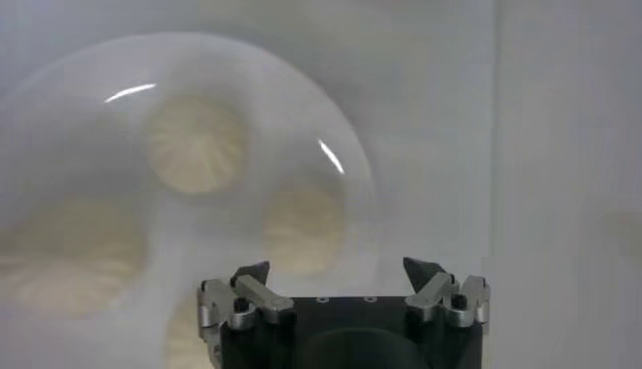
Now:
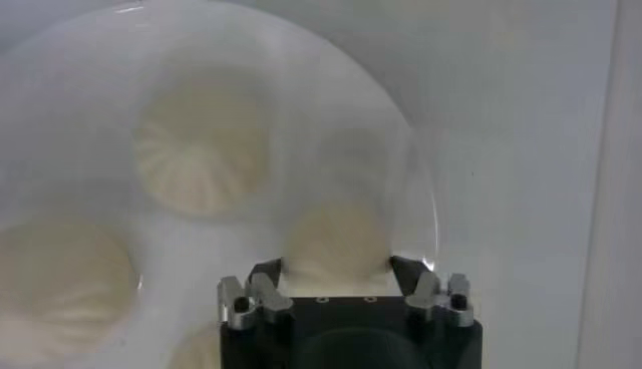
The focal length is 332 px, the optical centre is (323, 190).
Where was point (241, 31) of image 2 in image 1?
[228, 54]
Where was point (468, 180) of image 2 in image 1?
[402, 169]
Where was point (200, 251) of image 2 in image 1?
[196, 224]
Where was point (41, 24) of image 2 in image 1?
[68, 46]
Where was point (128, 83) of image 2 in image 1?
[141, 91]
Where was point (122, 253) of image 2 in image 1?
[134, 226]
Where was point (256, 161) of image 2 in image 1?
[239, 153]
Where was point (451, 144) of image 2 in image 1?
[388, 142]
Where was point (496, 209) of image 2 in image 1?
[424, 191]
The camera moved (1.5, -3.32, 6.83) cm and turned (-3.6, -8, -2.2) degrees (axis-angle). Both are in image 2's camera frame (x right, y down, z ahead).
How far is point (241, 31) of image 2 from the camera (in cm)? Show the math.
In image 1: (228, 54)
Lens distortion: small
Corrected for the turn = (228, 54) rotated by (3.6, 8, 2.2) degrees = (280, 31)
Shift in x = 280 - 241 = 39 px
Pixels from centre = 280 - 323 = -43 px
Depth = (focal length × move right - pixels from centre × move ahead) / shift = (332 × 1.5 - (-43) × 6.83) / 39 = (498 - (-293.69)) / 39 = 791.69 / 39 = 20.3 cm
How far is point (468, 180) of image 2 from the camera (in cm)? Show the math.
In image 1: (402, 169)
Lens distortion: small
Corrected for the turn = (402, 169) rotated by (3.6, 8, 2.2) degrees = (455, 151)
Shift in y = 151 - 180 = -29 px
Pixels from centre = 151 - 190 = -39 px
Depth = (focal length × move down - pixels from centre × move ahead) / shift = (332 × (-3.32) - (-39) × 6.83) / (-29) = (-1102.24 - (-266.37)) / (-29) = -835.87 / (-29) = 28.8 cm
